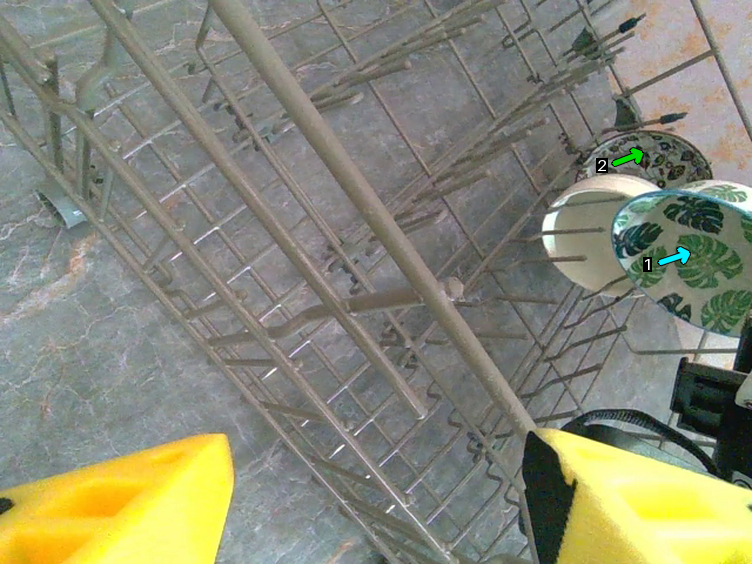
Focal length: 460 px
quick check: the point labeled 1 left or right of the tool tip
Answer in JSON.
{"estimate": "right"}
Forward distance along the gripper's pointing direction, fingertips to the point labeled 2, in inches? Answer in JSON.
{"estimate_in": 14.7}
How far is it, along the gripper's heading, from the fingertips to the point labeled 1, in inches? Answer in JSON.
{"estimate_in": 10.0}
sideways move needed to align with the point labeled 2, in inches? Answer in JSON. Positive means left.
{"left_in": -9.7}
